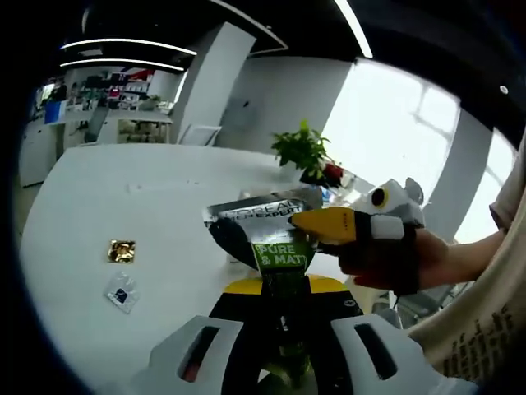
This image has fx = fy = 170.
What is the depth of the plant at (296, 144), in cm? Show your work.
Real size ~ 34.8 cm
Edges: (273, 136), (326, 155)
Size in pixels = sqrt((326 - 273)**2 + (155 - 136)**2) = 56 px
Distance from the camera = focal length * real size / size in pixels = 170 * 34.8 / 56 = 105.6 cm
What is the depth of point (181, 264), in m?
0.290
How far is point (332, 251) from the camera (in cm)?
18.3
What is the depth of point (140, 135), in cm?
278.2
